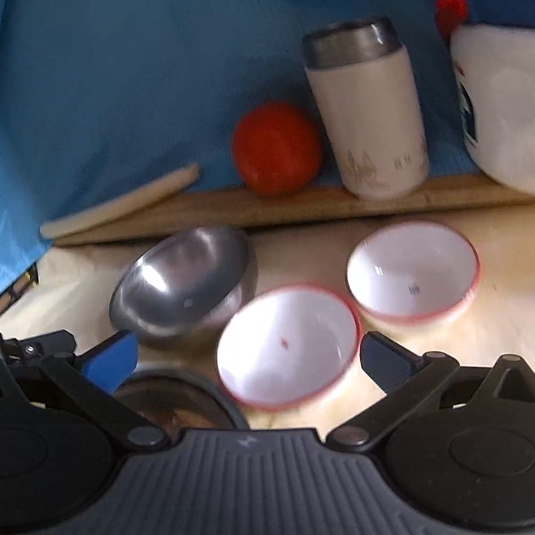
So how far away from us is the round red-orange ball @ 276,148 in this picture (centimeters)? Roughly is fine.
Close to 23 cm.
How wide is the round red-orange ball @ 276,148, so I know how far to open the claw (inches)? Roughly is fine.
Close to 3 in.
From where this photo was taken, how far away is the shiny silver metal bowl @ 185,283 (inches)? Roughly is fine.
The camera is 11 in from the shiny silver metal bowl @ 185,283.
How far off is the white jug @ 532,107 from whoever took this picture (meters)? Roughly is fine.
0.12 m, roughly.
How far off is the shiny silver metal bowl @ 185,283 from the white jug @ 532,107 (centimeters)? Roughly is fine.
Just about 28 cm.
